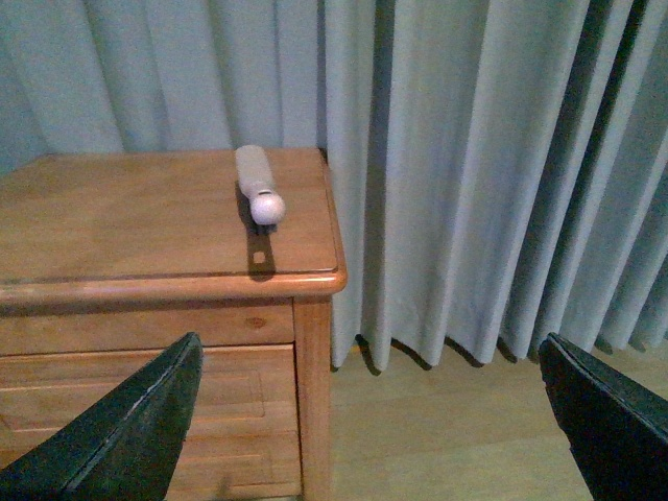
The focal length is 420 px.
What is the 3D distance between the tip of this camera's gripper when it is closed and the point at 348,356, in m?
0.964

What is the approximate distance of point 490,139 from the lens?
0.737m

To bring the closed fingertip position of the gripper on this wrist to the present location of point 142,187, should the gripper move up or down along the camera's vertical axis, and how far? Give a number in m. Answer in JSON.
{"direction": "up", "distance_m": 0.119}

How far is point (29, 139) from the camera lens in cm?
69.4

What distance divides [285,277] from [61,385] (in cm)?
29.5

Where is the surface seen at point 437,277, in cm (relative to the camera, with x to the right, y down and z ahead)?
(21.4, 4.6, 86.2)

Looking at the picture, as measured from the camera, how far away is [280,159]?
0.687 meters

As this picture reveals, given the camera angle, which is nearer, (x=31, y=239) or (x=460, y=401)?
(x=31, y=239)

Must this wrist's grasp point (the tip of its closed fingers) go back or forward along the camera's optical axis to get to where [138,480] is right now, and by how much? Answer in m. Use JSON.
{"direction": "back", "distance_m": 0.026}

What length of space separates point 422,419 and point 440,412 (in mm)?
46

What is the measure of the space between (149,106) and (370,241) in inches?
18.36

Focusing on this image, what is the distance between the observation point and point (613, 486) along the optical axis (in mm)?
79

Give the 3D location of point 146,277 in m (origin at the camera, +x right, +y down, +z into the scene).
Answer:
(-0.180, 0.021, 0.397)

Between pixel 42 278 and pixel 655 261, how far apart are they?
1116 mm

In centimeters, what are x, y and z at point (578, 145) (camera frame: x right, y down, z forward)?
(43.2, -19.4, 72.9)

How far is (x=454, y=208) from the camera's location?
0.770 metres

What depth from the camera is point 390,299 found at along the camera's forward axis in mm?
877

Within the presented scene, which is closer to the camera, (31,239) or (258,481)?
(31,239)

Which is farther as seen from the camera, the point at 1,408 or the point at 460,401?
the point at 460,401

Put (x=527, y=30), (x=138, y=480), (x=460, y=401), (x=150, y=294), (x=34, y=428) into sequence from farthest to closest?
(x=460, y=401), (x=527, y=30), (x=34, y=428), (x=150, y=294), (x=138, y=480)

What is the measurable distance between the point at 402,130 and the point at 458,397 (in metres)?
0.605

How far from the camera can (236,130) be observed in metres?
0.724

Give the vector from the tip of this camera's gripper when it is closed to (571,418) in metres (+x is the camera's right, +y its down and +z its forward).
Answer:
(0.043, 0.013, -0.011)

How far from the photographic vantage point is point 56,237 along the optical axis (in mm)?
461

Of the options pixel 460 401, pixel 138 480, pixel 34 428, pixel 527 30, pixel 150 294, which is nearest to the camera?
pixel 138 480

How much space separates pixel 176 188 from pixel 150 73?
0.734 feet

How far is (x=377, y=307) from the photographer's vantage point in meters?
0.896
